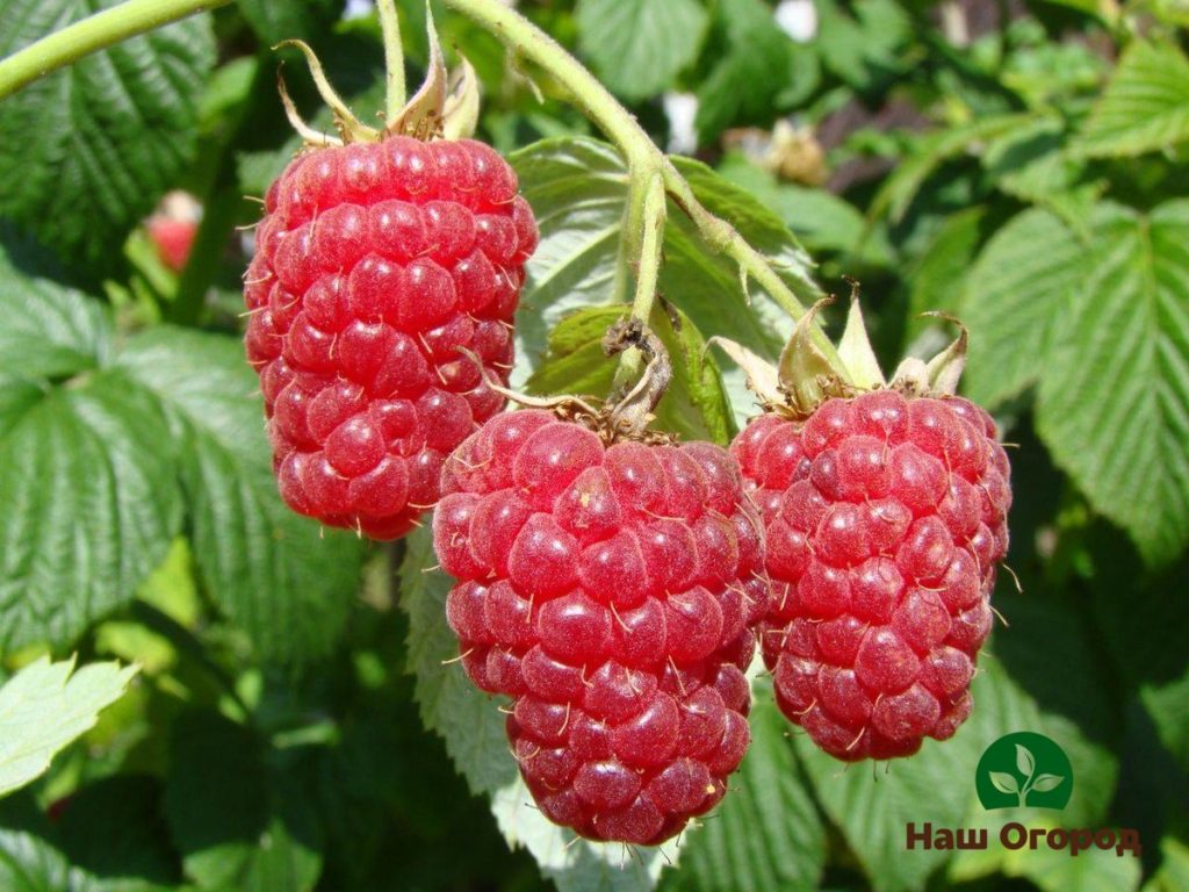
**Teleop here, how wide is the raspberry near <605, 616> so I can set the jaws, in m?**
0.020 metres

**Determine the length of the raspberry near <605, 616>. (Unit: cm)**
2.9 centimetres

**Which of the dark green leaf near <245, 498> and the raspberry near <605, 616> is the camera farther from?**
the dark green leaf

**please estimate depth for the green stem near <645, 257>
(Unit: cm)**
12.8 centimetres

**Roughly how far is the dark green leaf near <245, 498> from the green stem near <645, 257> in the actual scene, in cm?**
5.6 centimetres

